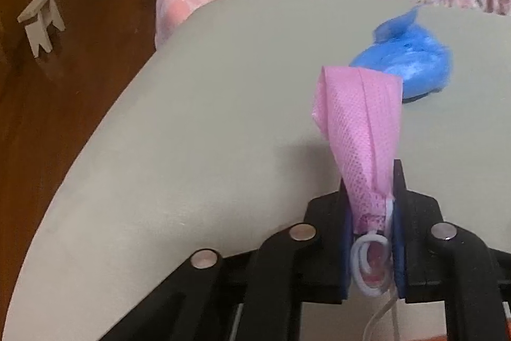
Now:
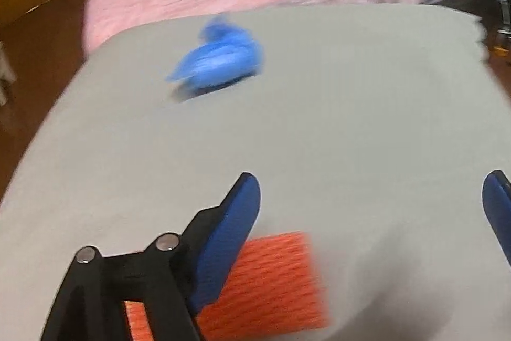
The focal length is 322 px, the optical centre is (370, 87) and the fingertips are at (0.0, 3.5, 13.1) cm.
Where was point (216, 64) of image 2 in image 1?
[412, 73]
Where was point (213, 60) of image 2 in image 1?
[408, 67]
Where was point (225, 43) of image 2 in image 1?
[415, 47]
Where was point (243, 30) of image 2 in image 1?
[432, 32]
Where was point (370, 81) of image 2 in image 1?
out of view
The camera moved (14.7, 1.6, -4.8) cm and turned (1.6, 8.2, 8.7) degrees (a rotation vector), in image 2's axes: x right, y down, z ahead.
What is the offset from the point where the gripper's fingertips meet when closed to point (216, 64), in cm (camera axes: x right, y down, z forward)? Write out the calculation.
Same point in image 1: (412, 73)
Lens distortion: too large to triangulate
Depth ≈ 29.2 cm
Right of the camera ≈ -15.2 cm
Down from the camera ≈ -2.2 cm
Offset = (right, down, depth) − fingertips = (-15.2, -2.2, 29.2) − (0.0, 3.5, 13.1) = (-15.2, -5.7, 16.1) cm
Between the fingers? no
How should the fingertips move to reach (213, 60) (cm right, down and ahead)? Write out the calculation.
Same point in image 1: (408, 67)
Lens distortion: too large to triangulate
Depth ≈ 29.2 cm
Right of the camera ≈ -15.6 cm
Down from the camera ≈ -2.7 cm
Offset = (right, down, depth) − fingertips = (-15.6, -2.7, 29.2) − (0.0, 3.5, 13.1) = (-15.6, -6.2, 16.1) cm
Between the fingers? no
